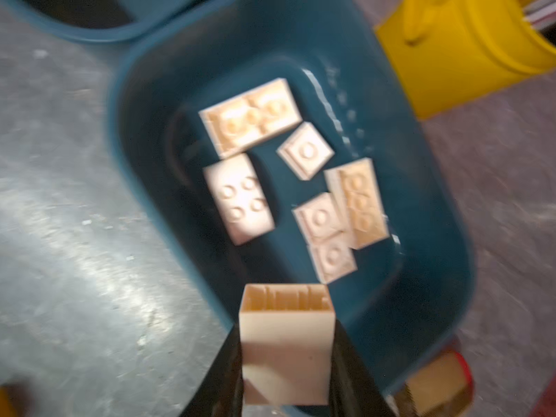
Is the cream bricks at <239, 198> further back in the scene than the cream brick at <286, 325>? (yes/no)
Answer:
Yes
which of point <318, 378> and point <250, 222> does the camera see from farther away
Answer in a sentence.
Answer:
Point <250, 222> sits farther back.
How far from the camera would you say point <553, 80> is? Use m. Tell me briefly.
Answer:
Around 0.26 metres.
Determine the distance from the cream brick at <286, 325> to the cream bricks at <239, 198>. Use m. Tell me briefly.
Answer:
~0.11 metres
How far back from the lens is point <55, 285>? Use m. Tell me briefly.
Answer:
About 0.17 metres.
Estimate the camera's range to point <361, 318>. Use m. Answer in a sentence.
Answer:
It's 0.21 metres away.
